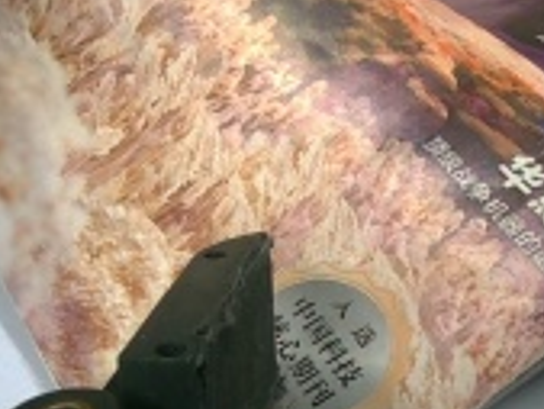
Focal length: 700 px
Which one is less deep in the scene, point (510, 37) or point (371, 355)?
point (371, 355)
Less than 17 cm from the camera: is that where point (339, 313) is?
yes
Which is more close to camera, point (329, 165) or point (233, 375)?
point (233, 375)
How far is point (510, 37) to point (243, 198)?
5.8 cm
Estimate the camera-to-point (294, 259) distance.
10.5 cm
